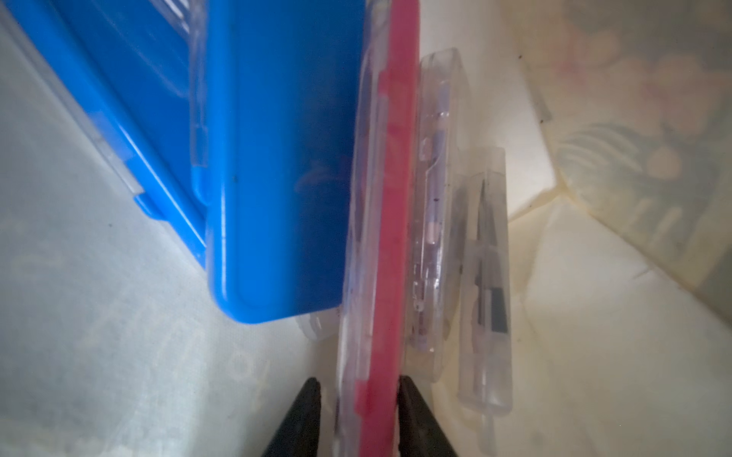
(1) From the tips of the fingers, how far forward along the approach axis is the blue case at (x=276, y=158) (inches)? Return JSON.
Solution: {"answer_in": 0.5}
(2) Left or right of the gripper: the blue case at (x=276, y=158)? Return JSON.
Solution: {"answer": "left"}
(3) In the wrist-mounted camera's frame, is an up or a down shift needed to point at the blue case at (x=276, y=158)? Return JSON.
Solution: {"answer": "up"}
